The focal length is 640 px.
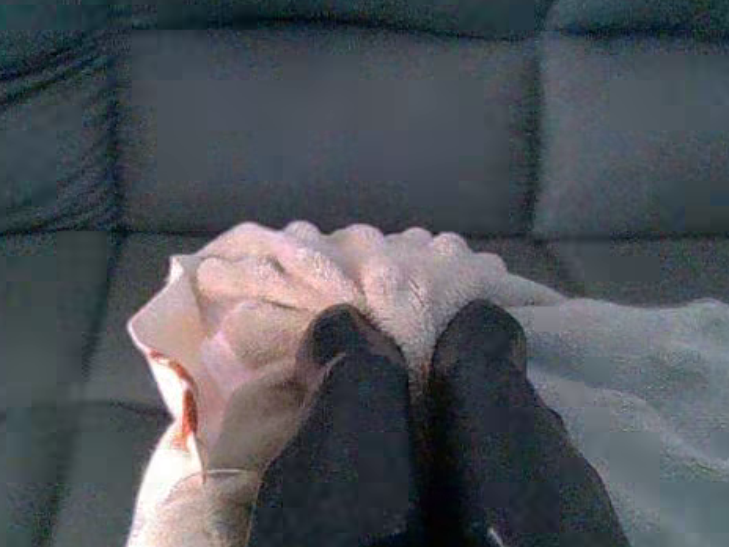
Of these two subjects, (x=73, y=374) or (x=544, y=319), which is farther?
(x=73, y=374)

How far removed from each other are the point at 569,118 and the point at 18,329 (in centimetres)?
71.0

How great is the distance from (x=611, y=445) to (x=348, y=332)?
0.052 meters

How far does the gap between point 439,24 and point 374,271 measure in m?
0.786

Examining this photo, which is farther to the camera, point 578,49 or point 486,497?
point 578,49

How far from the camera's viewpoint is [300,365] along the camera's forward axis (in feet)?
0.292

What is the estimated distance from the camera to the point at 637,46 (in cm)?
87.0

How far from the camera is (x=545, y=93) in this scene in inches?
33.99

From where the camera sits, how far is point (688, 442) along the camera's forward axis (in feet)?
0.381

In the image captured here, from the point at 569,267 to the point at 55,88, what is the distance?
662mm

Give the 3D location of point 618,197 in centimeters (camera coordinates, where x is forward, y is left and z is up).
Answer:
(87.8, -34.7, 10.4)

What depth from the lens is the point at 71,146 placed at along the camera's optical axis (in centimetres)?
75.6

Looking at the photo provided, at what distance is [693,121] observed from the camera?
876 mm

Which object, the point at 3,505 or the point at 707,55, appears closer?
the point at 3,505

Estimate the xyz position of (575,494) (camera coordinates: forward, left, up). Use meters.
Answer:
(0.061, -0.020, -0.021)

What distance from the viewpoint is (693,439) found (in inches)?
4.63

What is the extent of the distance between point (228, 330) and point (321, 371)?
43mm

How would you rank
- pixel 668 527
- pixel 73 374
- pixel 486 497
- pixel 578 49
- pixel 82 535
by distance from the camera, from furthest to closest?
pixel 578 49 → pixel 73 374 → pixel 82 535 → pixel 668 527 → pixel 486 497

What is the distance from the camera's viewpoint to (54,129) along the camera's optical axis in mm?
744

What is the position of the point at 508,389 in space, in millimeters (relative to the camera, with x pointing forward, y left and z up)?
(72, -16, -13)

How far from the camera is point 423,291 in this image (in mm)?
101

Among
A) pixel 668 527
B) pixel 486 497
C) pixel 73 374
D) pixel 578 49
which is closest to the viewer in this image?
pixel 486 497

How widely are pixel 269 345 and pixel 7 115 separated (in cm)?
73.9
